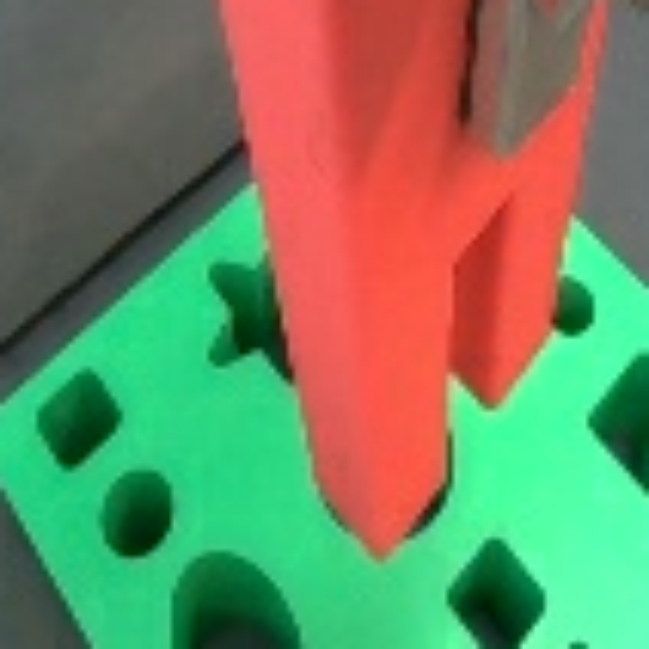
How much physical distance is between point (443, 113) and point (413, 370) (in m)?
0.05

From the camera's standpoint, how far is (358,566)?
1.137ft

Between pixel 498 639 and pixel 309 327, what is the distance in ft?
0.76

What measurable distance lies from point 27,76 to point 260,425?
0.547 feet

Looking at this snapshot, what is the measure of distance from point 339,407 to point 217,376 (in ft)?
0.64

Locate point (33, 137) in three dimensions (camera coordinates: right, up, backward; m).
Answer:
(-0.130, 0.064, -0.435)

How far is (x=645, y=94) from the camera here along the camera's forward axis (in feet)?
1.64

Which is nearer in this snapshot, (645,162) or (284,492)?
(284,492)

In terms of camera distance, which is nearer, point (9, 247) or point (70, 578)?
point (70, 578)

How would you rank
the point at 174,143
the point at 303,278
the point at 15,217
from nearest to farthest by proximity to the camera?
1. the point at 303,278
2. the point at 15,217
3. the point at 174,143

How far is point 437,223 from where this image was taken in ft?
0.53

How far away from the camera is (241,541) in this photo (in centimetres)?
35.2

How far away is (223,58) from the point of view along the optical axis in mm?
478

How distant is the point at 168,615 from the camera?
1.122 feet

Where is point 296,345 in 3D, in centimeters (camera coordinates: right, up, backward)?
(-0.5, -0.3, -19.2)

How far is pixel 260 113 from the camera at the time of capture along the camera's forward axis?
5.67 inches

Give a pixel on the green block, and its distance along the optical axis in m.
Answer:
[382,627], 0.337 m

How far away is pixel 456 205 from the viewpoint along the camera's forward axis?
0.534ft
